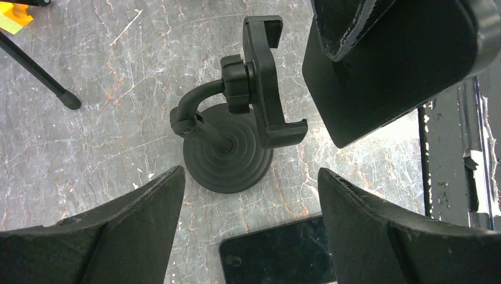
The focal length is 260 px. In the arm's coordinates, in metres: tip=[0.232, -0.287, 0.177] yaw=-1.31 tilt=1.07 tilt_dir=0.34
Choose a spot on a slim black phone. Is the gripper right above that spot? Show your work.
Slim black phone: pixel (280, 254)
Spot straight below the gripper: (273, 183)
Gap right in the image ~ 0.006 m
Gap up in the image ~ -0.080 m
Image right, in the arm's axes = (cos(yaw), sin(yaw)) = (cos(-1.31), sin(-1.31)) = (0.258, -0.966)
Image up, in the arm's axes = (-sin(yaw), cos(yaw)) = (0.966, 0.258)
Move = gap right * image right + gap up * image up = 0.006 * (0.258, -0.966) + (-0.080) * (0.966, 0.258) = (-0.076, -0.026) m
Goal = tip + move = (0.232, -0.287) + (-0.076, -0.026) = (0.156, -0.313) m
Length of the move = sqrt((-0.076)**2 + (-0.026)**2) = 0.080 m
Lined up (within 0.02 m)? 0.080 >= 0.02, so no
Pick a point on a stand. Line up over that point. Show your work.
Stand: pixel (232, 141)
Spot straight below the gripper: (273, 183)
Gap right in the image ~ -0.049 m
Gap up in the image ~ 0.050 m
Image right, in the arm's axes = (cos(yaw), sin(yaw)) = (cos(-1.31), sin(-1.31)) = (0.258, -0.966)
Image up, in the arm's axes = (-sin(yaw), cos(yaw)) = (0.966, 0.258)
Move = gap right * image right + gap up * image up = -0.049 * (0.258, -0.966) + 0.050 * (0.966, 0.258) = (0.036, 0.060) m
Goal = tip + move = (0.232, -0.287) + (0.036, 0.060) = (0.268, -0.227) m
Length of the move = sqrt(0.036**2 + 0.060**2) = 0.070 m
Lined up before moving (within 0.02 m)? 0.070 >= 0.02, so no
